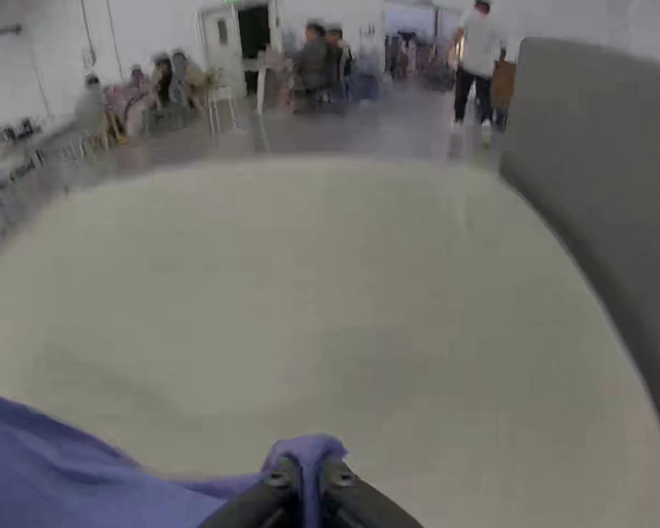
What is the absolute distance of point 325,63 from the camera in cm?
330.6

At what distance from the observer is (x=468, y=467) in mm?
280

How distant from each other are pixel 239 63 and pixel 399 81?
324.8 centimetres

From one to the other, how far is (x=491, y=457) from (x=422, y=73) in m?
7.176

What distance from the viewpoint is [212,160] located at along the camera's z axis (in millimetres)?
2678

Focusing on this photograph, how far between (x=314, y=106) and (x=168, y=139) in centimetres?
196.8

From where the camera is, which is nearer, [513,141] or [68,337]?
[68,337]

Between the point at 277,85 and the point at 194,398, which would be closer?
the point at 194,398

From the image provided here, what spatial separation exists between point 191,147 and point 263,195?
9.688 feet

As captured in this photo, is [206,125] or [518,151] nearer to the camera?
[518,151]

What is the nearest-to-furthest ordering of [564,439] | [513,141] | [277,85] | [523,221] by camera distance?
1. [564,439]
2. [523,221]
3. [513,141]
4. [277,85]

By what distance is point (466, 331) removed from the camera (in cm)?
43.9

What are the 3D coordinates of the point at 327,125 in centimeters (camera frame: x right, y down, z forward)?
(-1.1, -166.5, 354.5)

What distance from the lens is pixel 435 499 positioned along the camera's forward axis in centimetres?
25.3

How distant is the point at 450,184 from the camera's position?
86.3 centimetres

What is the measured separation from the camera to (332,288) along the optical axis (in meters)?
0.512

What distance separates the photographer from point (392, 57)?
558.7 centimetres

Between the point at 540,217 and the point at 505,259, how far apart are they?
0.299 m

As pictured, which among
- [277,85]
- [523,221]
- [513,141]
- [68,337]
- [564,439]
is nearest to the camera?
[564,439]

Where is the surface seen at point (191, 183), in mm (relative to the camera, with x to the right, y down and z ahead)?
(-430, -270, 912)

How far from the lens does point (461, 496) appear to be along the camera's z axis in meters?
0.253

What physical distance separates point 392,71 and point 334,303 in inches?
269.70

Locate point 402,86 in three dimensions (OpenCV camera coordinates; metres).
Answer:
(1.543, -3.814, 5.930)
